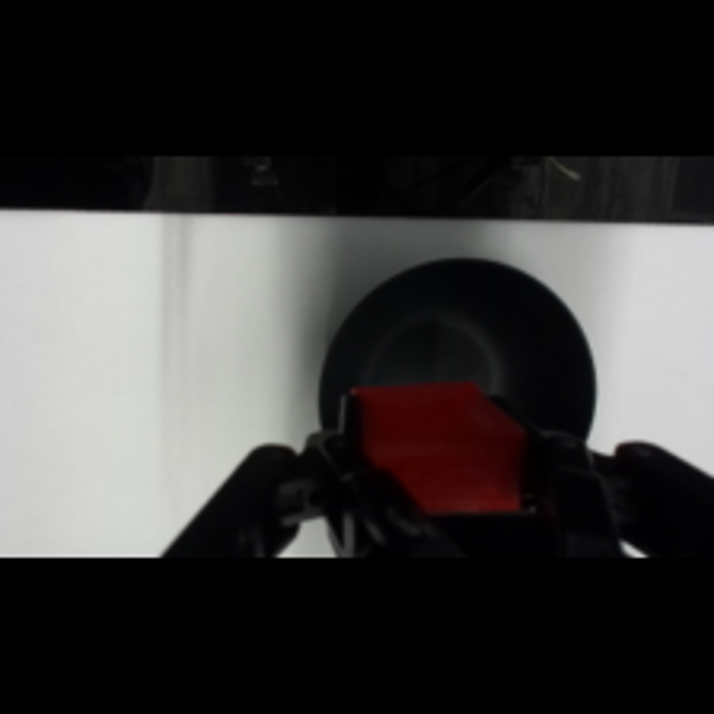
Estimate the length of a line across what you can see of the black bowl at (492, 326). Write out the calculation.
Real size ≈ 16.0 cm
Opposite edges: (335, 343), (586, 352)
Size in pixels = √((586 - 335)² + (352 - 343)²) = 251 px
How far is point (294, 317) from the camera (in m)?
0.29
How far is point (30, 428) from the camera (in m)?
0.29
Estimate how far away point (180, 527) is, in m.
0.30
